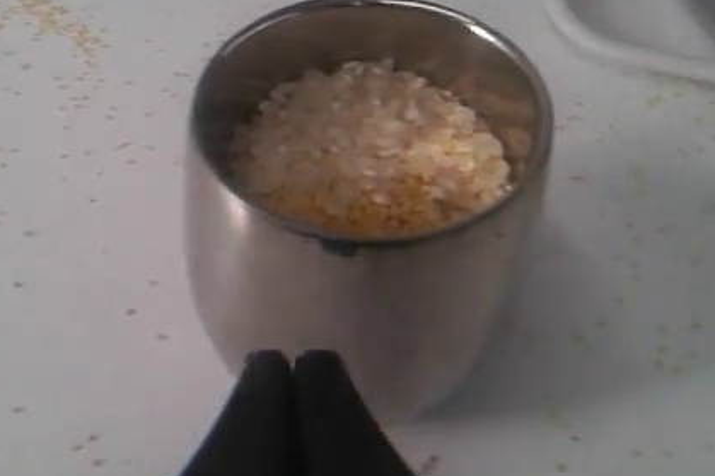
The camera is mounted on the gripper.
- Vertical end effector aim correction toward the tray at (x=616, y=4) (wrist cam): Up.
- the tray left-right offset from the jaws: Right by 11.7 cm.
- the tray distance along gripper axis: 20.1 cm.
